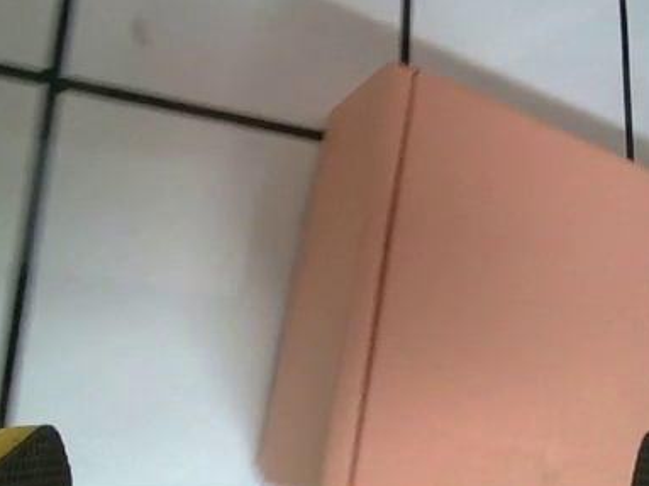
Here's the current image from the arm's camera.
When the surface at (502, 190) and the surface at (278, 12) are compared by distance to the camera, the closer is the surface at (502, 190).
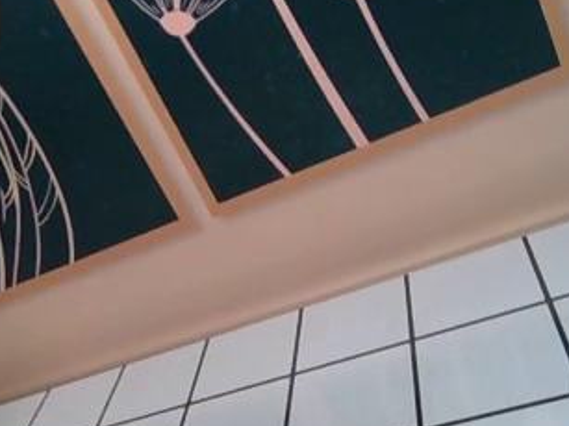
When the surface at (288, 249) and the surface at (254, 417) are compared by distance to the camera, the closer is the surface at (254, 417).
